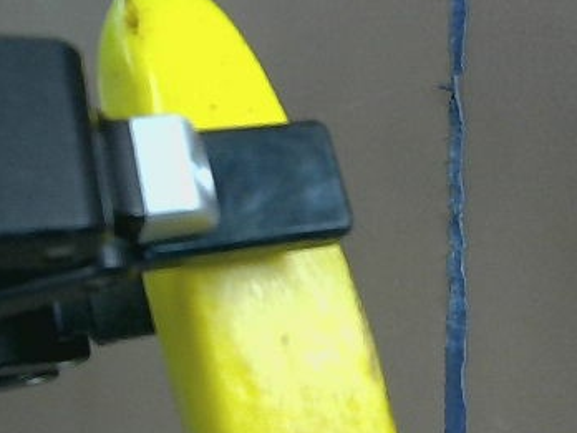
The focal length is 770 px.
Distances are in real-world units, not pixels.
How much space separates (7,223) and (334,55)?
327 millimetres

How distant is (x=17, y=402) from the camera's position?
0.491m

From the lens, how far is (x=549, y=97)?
35.6 cm

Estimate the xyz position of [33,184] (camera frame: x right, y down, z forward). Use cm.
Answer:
(-3.3, -0.4, 9.6)

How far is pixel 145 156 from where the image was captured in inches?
4.38

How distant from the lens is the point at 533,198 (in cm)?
35.8

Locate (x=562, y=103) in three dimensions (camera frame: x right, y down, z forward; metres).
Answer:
(0.124, -0.051, 0.354)

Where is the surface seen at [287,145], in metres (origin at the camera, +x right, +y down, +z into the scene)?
(0.000, -0.012, 0.126)

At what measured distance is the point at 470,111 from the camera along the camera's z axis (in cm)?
37.2

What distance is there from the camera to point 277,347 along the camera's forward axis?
0.128 metres

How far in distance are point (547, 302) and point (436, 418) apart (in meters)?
0.076

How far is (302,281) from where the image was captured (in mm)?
133

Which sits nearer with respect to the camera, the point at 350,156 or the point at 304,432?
the point at 304,432

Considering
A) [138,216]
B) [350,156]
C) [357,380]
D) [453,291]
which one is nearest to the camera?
[138,216]

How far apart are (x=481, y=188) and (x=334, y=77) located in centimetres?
9.6

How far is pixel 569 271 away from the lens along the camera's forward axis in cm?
35.1

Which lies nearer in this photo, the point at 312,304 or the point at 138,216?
the point at 138,216

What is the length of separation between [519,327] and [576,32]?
0.447ft

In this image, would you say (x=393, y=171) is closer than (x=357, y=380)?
No

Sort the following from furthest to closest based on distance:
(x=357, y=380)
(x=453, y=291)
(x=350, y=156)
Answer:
(x=350, y=156), (x=453, y=291), (x=357, y=380)

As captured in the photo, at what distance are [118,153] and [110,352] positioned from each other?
371 mm

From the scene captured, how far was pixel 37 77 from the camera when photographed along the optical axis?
0.101m

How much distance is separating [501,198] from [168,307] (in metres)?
0.262
